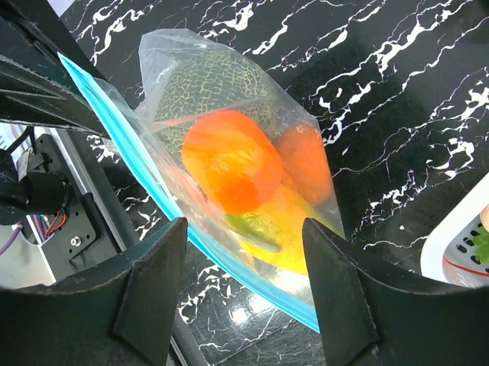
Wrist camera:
need width of the orange fruit seen at (230, 156)
Tell me briefly. Answer: It measures about 56 millimetres.
How far off is the orange fruit seen at (230, 156) from whoever took this picture? Tell me briefly. Answer: 187 millimetres or so.
